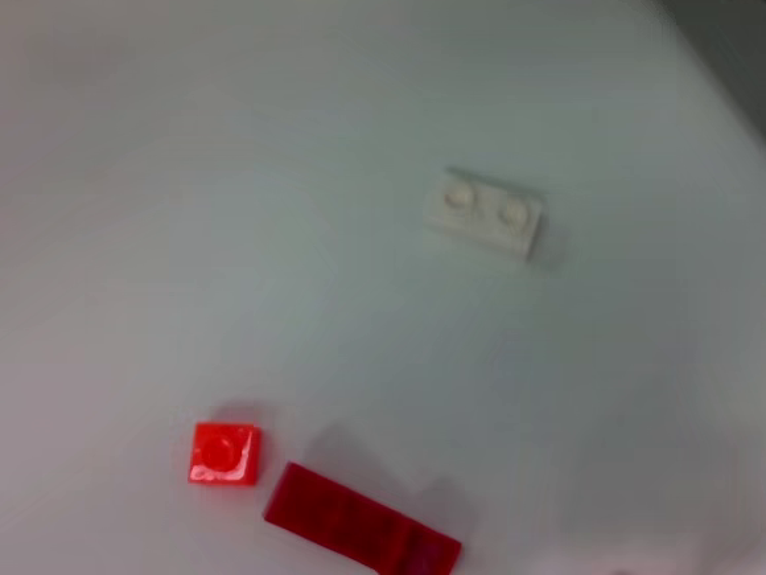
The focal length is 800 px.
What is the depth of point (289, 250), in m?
0.24
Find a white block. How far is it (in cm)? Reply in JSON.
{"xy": [486, 214], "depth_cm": 23.9}
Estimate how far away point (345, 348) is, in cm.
23.4
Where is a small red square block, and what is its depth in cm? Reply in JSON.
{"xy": [226, 452], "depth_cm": 21.9}
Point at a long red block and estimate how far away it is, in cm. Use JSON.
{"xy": [361, 537], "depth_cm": 21.3}
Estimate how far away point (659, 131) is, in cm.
25.2
